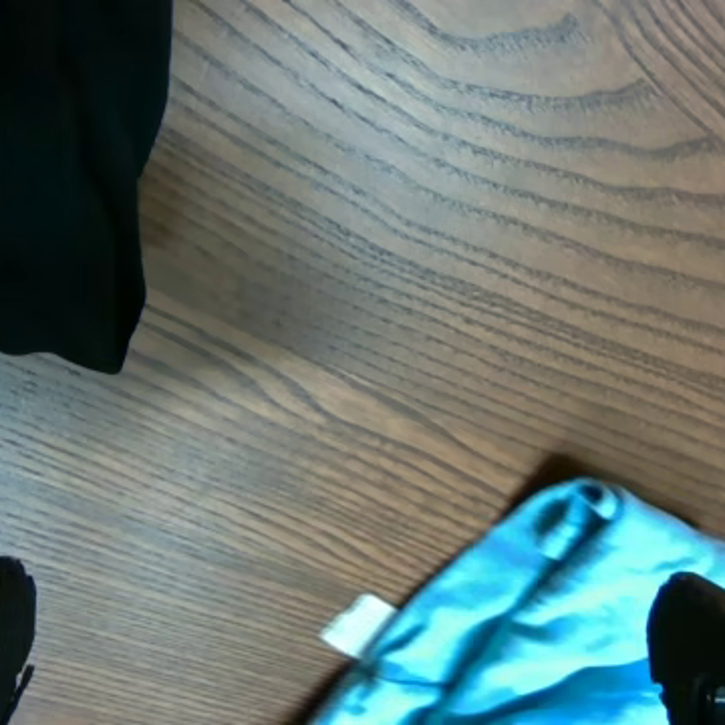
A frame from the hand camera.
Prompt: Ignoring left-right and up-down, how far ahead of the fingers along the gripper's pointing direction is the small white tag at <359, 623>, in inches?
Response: About 4.3 inches.

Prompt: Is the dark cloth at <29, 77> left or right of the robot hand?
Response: Left.

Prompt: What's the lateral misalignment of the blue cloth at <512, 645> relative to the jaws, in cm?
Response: 6.3 centimeters right.

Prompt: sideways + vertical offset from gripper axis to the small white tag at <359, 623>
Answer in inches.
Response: 0.2 inches right, then 5.0 inches down.

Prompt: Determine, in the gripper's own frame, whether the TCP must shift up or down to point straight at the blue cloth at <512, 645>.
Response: Down.

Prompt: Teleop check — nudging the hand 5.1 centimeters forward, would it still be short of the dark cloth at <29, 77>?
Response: No.

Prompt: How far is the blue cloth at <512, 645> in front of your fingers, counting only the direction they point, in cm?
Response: About 10.4 centimeters.

